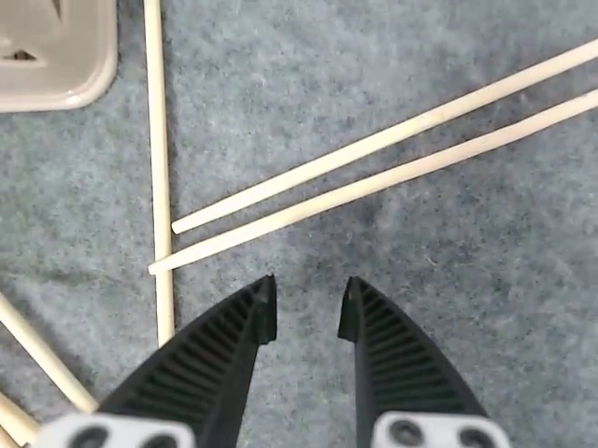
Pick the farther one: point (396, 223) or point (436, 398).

Point (396, 223)

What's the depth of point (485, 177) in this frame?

15 centimetres

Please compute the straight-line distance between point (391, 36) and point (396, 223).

7 centimetres

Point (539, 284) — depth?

14 centimetres

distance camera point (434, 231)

15 centimetres

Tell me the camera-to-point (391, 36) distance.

15 centimetres

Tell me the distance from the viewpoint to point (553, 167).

15 centimetres

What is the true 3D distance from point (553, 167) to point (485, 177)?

2 centimetres

